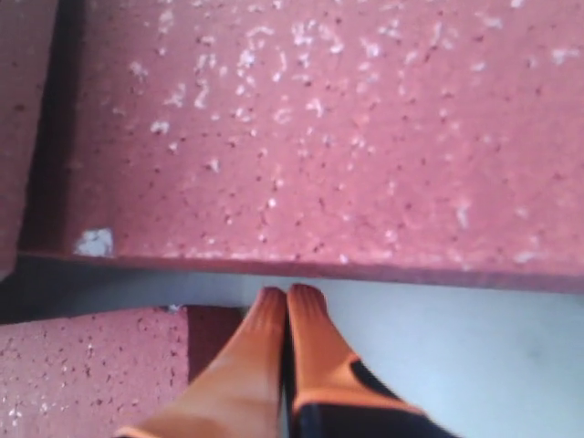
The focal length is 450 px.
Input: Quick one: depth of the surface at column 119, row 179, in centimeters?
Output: 11.2 cm from the camera.
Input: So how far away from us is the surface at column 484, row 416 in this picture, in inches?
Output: 6.2 in from the camera.
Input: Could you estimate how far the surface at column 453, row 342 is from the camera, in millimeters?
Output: Depth: 166 mm.
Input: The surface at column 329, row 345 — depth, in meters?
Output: It's roughly 0.086 m from the lens.
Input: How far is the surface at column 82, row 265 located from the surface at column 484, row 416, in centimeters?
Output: Roughly 19.4 cm in a straight line.
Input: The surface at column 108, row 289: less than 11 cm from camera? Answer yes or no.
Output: no
